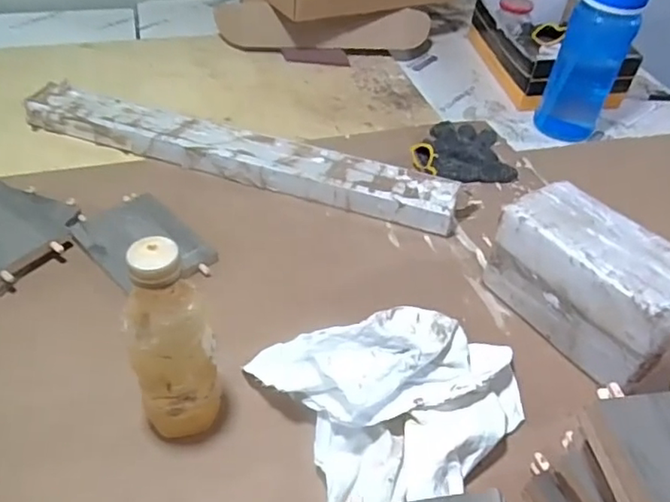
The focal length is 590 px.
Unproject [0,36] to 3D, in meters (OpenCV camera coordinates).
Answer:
(-0.668, -0.429, 1.143)

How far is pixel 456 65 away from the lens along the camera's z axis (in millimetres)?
1220

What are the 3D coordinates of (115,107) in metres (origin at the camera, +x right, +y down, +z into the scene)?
(-0.338, -0.222, 0.889)

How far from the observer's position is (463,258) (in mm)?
771

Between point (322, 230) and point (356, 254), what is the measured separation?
60 millimetres

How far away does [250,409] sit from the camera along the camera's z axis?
58.1 centimetres

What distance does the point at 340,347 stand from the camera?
1.865 ft

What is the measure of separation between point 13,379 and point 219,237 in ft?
0.958

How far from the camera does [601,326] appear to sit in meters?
0.608

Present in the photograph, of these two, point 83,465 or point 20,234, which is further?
point 20,234

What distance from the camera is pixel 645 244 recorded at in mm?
619

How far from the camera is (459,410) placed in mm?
575

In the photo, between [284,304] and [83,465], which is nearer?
[83,465]

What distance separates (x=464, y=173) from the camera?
0.882m

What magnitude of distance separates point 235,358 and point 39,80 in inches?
25.41

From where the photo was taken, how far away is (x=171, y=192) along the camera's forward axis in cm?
81.1

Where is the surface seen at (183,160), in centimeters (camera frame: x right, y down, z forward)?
(-22.2, -13.3, 84.8)

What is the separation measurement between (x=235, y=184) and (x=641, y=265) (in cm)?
52.3

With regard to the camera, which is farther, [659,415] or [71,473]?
[71,473]

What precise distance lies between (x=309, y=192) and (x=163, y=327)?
0.404m

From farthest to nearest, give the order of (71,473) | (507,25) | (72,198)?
(507,25) > (72,198) > (71,473)

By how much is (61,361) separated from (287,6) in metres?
0.766

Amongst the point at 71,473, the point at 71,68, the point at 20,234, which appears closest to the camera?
the point at 71,473
